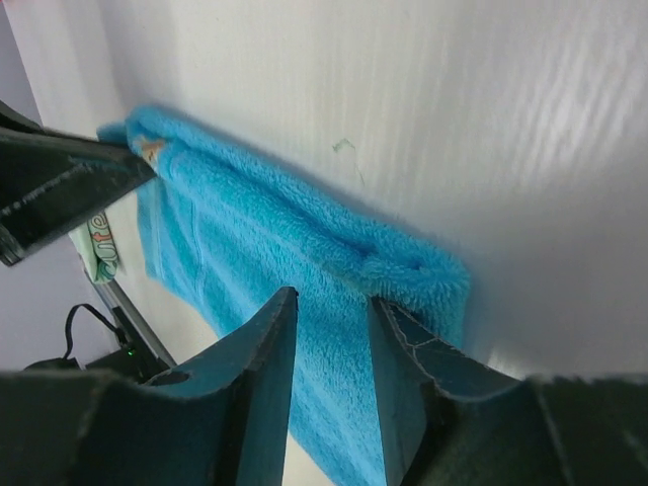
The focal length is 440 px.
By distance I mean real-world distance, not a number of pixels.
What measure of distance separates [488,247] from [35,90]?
630 mm

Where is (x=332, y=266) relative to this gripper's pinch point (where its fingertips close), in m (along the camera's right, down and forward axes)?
(0.000, -0.009, 0.003)

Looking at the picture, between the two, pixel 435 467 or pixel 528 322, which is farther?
pixel 528 322

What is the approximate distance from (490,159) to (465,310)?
1.80 inches

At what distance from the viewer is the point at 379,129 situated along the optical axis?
130 mm

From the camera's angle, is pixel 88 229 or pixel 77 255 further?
pixel 77 255

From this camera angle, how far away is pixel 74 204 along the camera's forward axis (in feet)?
0.80

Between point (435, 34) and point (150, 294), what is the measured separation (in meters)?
0.41

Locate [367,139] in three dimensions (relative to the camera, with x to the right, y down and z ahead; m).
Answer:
(0.013, -0.032, 0.135)

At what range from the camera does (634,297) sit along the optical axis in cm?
8.9

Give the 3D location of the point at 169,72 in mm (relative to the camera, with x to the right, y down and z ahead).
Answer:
(-80, -89, 230)

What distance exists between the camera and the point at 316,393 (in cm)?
18.6

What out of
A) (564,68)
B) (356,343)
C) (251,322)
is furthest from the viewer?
(356,343)

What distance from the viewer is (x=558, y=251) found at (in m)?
0.10

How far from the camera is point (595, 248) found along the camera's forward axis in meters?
0.09

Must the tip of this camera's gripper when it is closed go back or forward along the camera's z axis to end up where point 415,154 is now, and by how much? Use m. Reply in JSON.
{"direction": "back", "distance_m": 0.027}

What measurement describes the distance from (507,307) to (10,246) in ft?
0.80

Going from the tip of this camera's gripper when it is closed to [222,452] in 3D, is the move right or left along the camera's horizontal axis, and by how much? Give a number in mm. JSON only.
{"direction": "left", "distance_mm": 17}

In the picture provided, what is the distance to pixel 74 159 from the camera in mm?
238

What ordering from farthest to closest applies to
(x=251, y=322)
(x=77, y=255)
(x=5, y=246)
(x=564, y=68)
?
(x=77, y=255)
(x=5, y=246)
(x=251, y=322)
(x=564, y=68)

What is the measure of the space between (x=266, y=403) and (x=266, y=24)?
0.13m

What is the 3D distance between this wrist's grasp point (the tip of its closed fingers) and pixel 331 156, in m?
0.05

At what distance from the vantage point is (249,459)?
76mm

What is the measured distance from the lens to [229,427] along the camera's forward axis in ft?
0.21

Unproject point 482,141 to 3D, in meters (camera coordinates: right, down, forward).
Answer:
(0.038, -0.025, 0.105)

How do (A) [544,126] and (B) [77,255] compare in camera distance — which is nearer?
(A) [544,126]

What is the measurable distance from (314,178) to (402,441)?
0.334 ft
